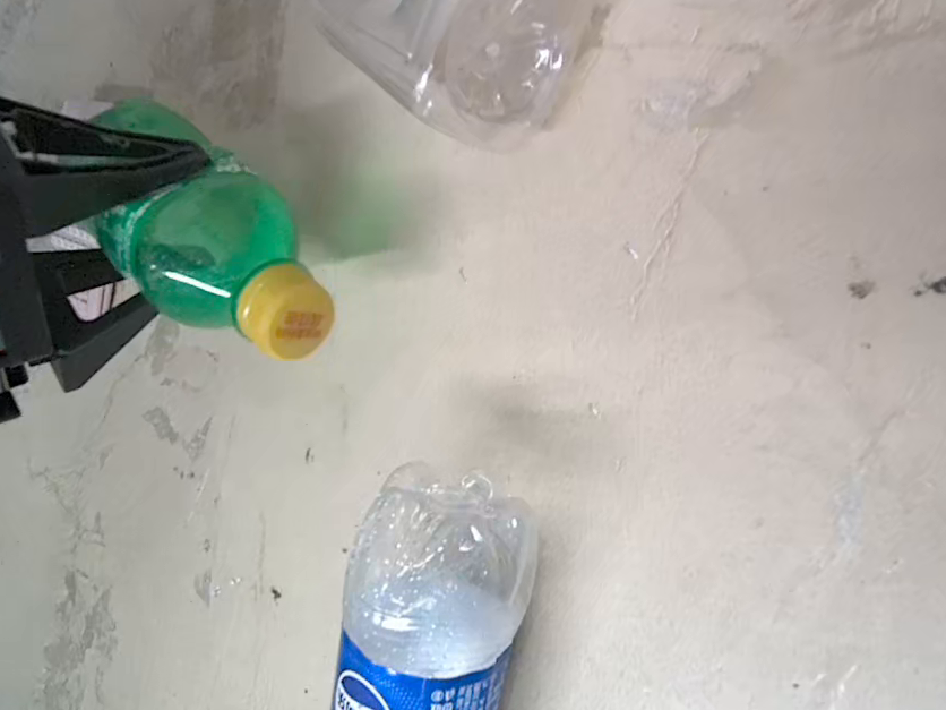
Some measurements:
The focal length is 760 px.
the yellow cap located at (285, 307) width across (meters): 0.031
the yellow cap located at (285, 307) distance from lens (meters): 0.256
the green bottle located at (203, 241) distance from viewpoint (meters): 0.263
